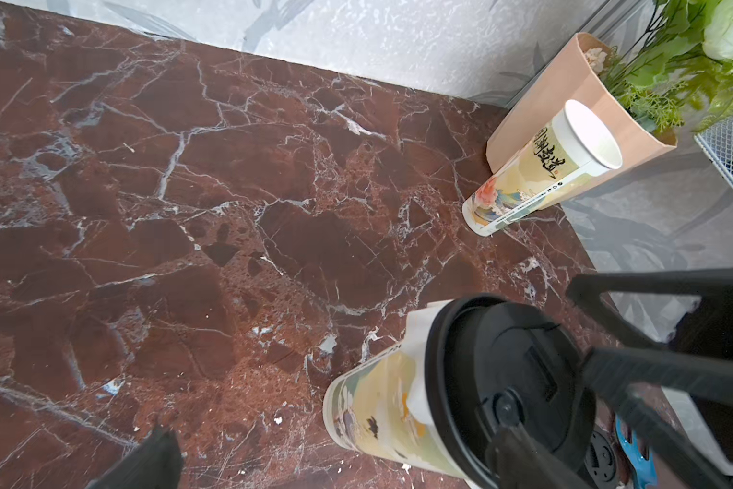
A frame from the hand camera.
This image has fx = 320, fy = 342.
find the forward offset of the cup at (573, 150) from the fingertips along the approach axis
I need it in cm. 30 cm
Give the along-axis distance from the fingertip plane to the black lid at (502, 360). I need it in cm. 5 cm
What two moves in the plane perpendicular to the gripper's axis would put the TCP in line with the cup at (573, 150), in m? right 0.26 m, then up 0.03 m
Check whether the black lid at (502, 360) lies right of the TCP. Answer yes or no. yes
